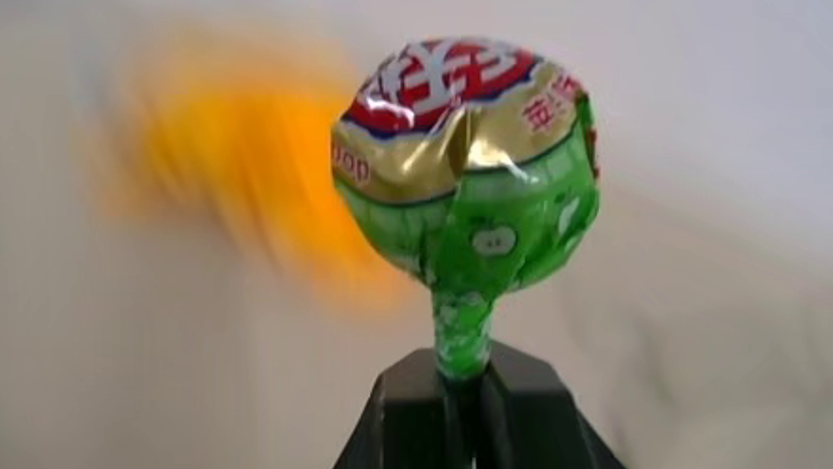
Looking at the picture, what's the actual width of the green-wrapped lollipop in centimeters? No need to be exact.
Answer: 3
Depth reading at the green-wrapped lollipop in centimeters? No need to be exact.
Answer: 7
